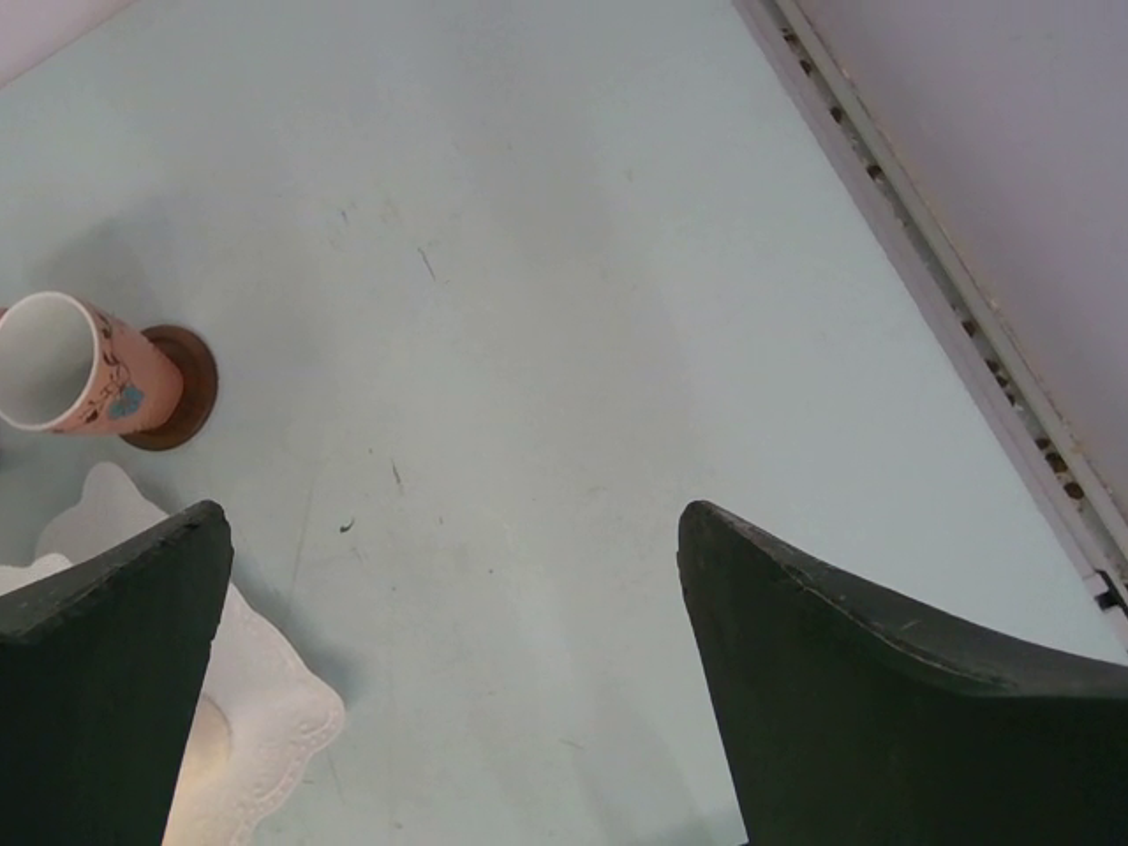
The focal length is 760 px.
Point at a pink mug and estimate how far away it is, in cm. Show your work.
Position in the image: (108, 365)
Endpoints: (91, 434), (107, 314)
Size in pixels = √((107 - 91)² + (434 - 314)²) = 121 px
Actual size ≈ 7.2 cm
Depth = focal length · actual size / size in pixels = 760 · 7.2 / 121 = 45.2 cm
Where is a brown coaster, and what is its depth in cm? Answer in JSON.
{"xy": [180, 344], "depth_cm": 53.3}
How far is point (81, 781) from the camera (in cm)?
9.1
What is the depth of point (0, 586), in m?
0.375
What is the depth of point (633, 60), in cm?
48.8
